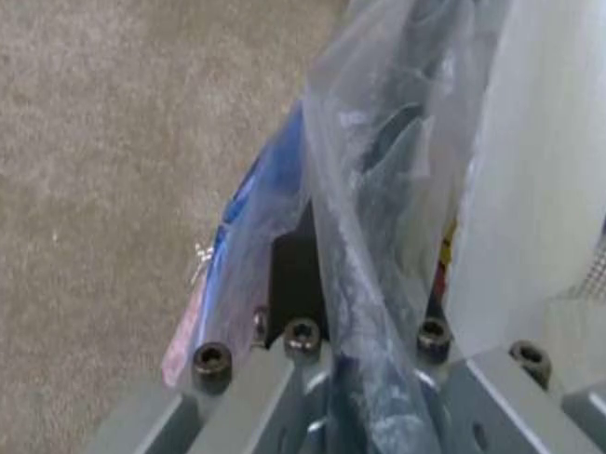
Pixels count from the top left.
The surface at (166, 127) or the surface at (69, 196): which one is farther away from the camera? the surface at (166, 127)
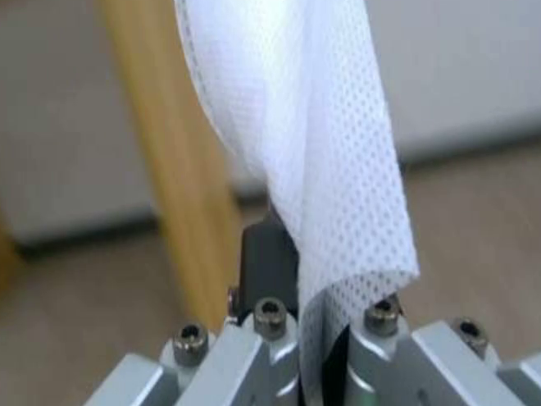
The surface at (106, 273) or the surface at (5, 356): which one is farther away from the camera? the surface at (106, 273)
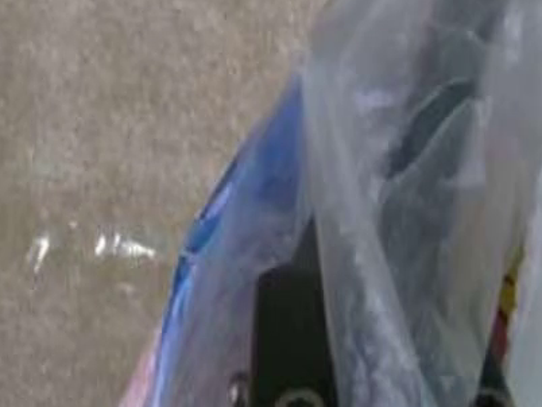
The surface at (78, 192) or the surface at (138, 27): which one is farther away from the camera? the surface at (138, 27)
